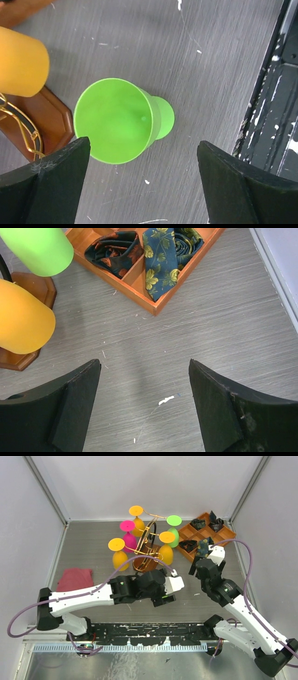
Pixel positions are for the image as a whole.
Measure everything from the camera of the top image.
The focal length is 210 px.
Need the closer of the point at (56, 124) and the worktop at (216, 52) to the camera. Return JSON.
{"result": "worktop at (216, 52)"}
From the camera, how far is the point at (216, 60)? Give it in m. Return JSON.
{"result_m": 0.336}
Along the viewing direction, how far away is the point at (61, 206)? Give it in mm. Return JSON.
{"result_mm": 96}
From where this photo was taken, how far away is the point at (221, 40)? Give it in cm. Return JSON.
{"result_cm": 33.4}
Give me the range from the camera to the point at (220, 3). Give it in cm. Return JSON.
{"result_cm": 33.4}
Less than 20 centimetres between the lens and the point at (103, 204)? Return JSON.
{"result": false}
